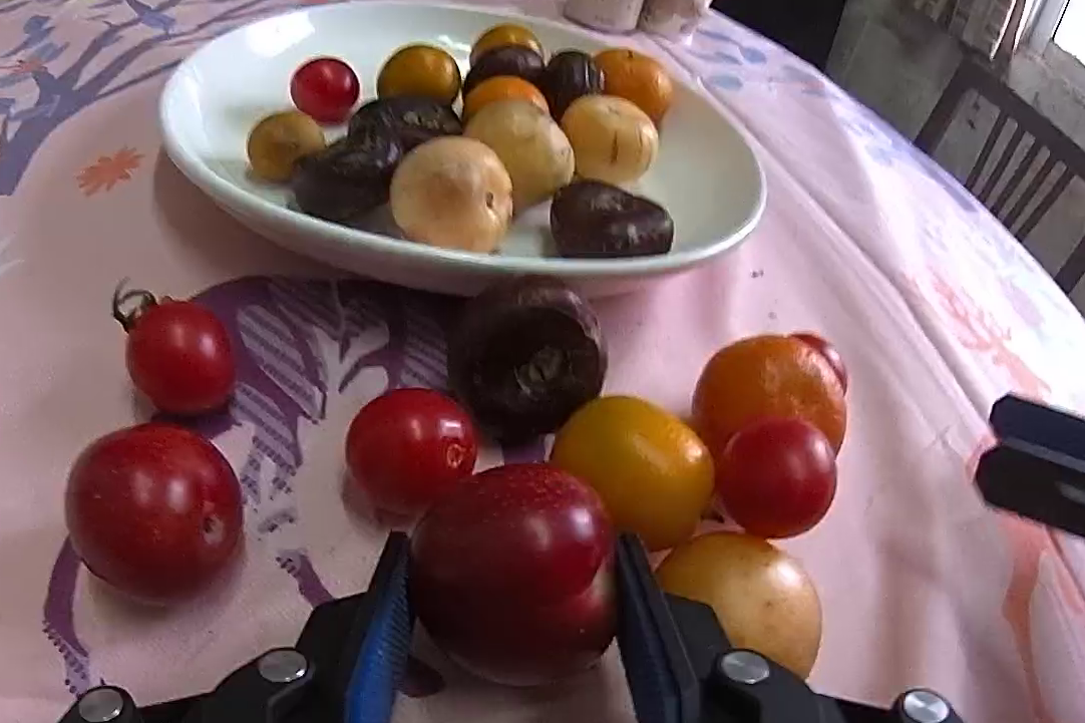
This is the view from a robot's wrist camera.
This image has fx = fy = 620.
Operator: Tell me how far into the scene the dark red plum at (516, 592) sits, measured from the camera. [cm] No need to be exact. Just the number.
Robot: 10
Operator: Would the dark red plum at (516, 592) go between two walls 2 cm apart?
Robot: No
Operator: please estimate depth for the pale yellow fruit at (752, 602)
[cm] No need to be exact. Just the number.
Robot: 12
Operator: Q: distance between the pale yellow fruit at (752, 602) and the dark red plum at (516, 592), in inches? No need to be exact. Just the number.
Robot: 2
